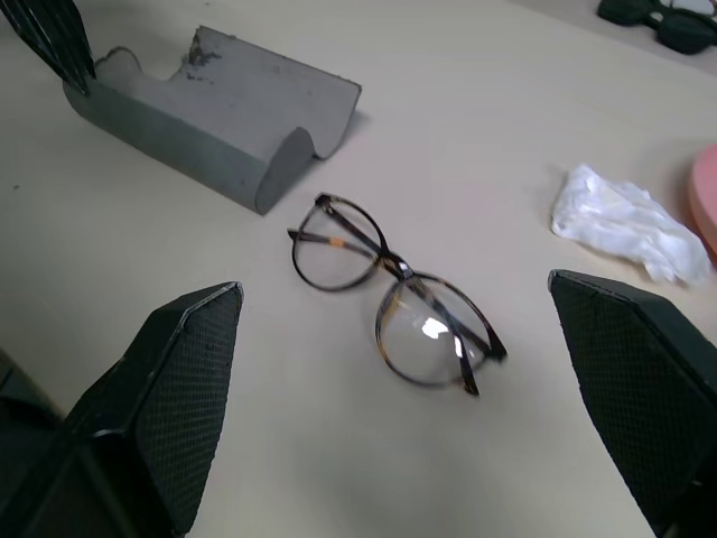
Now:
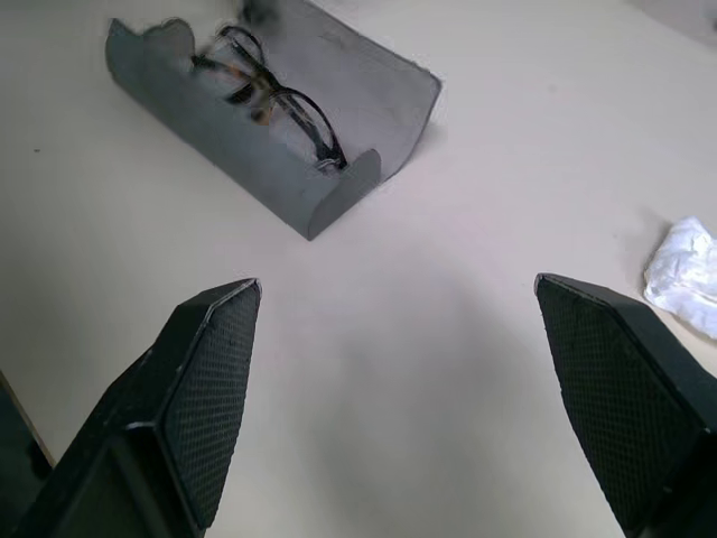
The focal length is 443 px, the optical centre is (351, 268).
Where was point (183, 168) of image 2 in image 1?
[140, 171]
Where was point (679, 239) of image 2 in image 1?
[575, 182]
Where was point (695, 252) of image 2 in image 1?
[588, 190]
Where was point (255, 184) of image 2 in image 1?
[207, 173]
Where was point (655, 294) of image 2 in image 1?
[562, 228]
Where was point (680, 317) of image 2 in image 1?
[583, 242]
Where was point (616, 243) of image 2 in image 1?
[527, 193]
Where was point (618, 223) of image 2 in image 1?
[527, 177]
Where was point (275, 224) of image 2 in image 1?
[228, 208]
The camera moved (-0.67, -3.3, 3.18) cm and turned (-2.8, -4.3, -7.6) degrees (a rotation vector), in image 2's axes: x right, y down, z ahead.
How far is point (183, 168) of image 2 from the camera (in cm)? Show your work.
Match in image 1: (140, 171)
Lens distortion: small
With the camera's turn undone = (140, 171) rotated by (2.8, 4.3, 7.6) degrees = (193, 127)
Disparity in y = 127 - 168 = -41 px
Pixels from centre = 127 - 268 = -141 px
Depth = (focal length · move down - pixels from centre · move ahead) / disparity = (443 · (-3.3) - (-141) · 3.18) / (-41) = (-1461.9 - (-448.38)) / (-41) = -1013.52 / (-41) = 24.7 cm
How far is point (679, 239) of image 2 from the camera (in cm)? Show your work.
Match in image 1: (575, 182)
Lens distortion: small
With the camera's turn undone = (575, 182) rotated by (2.8, 4.3, 7.6) degrees = (632, 190)
Disparity in y = 190 - 239 = -49 px
Pixels from centre = 190 - 268 = -78 px
Depth = (focal length · move down - pixels from centre · move ahead) / disparity = (443 · (-3.3) - (-78) · 3.18) / (-49) = (-1461.9 - (-248.04)) / (-49) = -1213.86 / (-49) = 24.8 cm
